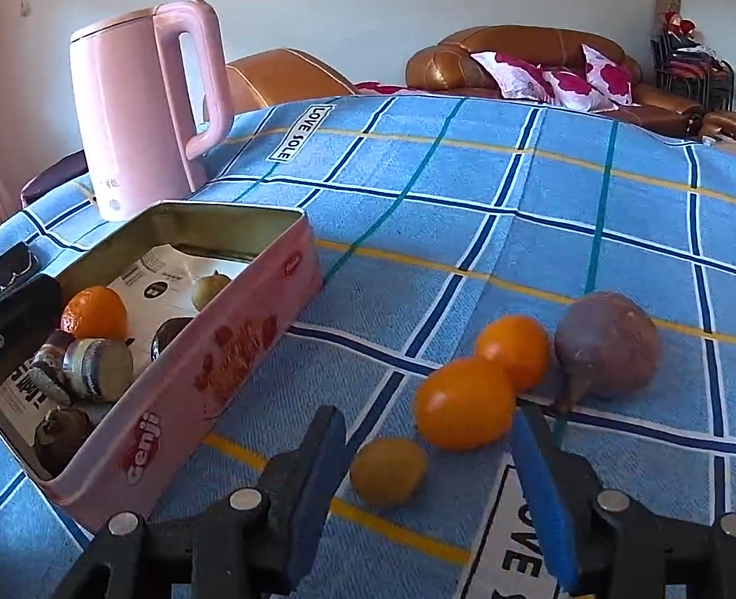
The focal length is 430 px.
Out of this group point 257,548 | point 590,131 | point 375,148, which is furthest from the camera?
point 375,148

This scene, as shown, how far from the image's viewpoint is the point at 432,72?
2.161 meters

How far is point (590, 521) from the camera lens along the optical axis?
65 mm

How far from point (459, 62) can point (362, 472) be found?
2.458 metres

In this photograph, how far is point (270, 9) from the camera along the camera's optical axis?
1.872 metres

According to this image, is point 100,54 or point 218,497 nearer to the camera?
point 218,497

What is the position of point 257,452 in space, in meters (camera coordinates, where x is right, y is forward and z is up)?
(-0.049, 0.171, -0.064)

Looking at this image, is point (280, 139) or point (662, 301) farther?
point (280, 139)

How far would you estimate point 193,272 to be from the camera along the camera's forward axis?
11.58 inches

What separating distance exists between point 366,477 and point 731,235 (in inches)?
12.50

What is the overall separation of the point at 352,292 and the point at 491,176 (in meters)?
0.164

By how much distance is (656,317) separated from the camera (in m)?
0.205

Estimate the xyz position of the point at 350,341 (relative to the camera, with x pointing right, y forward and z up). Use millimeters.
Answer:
(-9, 221, -22)

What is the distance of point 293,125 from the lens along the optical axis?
1.469ft

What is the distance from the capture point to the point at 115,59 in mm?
316

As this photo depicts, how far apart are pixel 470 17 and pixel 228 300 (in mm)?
2892

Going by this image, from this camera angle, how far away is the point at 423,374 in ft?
0.648

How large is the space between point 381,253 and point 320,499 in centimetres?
20.8

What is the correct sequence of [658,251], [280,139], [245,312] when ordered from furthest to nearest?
[280,139], [658,251], [245,312]

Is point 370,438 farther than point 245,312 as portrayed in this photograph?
No

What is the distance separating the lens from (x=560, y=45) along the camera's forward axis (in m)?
2.358

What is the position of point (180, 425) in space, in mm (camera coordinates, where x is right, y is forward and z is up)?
(-82, 167, -53)

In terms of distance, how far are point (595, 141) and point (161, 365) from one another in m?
0.365
